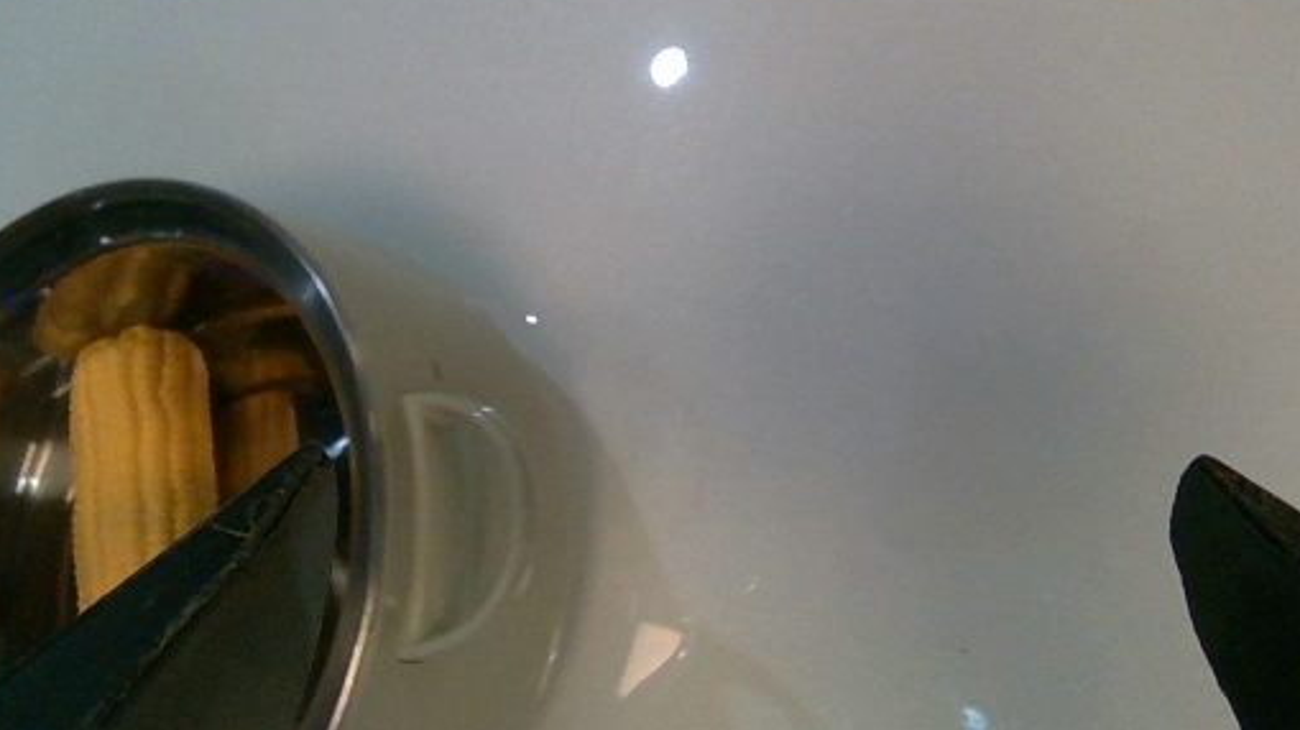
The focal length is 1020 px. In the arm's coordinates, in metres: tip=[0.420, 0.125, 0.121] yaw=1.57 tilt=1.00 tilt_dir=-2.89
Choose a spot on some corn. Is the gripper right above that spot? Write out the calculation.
Corn: pixel (139, 407)
Going straight down, the gripper lands at: (983, 656)
Error right in the picture ≈ -0.266 m
Error up in the picture ≈ 0.077 m
Picture right, in the arm's axes = (cos(yaw), sin(yaw)) = (cos(1.57), sin(1.57)) = (0.001, 1.000)
Picture up, in the arm's axes = (-sin(yaw), cos(yaw)) = (-1.000, 0.001)
Move = error right × picture right + error up × picture up = -0.266 × (0.001, 1.000) + 0.077 × (-1.000, 0.001) = (-0.077, -0.266) m
Goal = tip + move = (0.420, 0.125) + (-0.077, -0.266) = (0.343, -0.141) m
Length of the move = √((-0.077)² + (-0.266)²) = 0.277 m
Lined up (within 0.02 m)? 0.277 ≥ 0.02, so no
